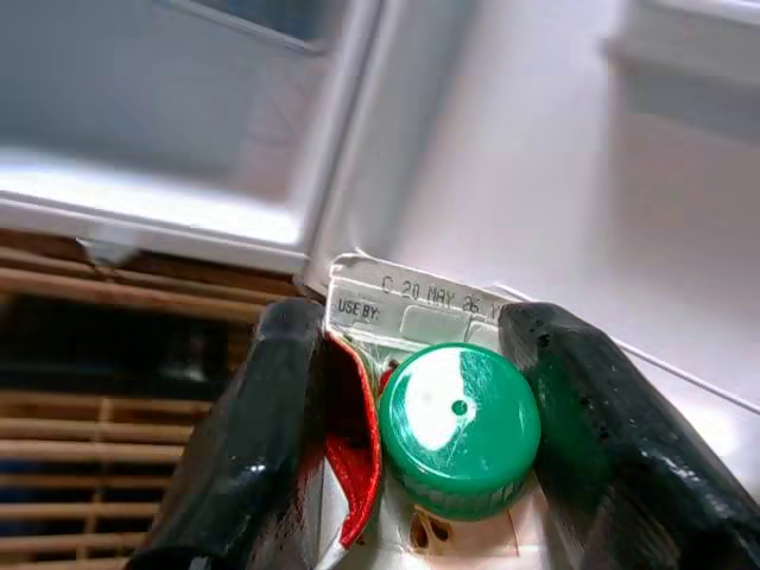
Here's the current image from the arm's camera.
teleop here, will the green screw cap fit between the pads at 4 cm open? Answer yes or no.
yes
Can you tell how far the green screw cap is from the camera? Roughly is fine. Reply in plain English.
Looks like 8 cm.
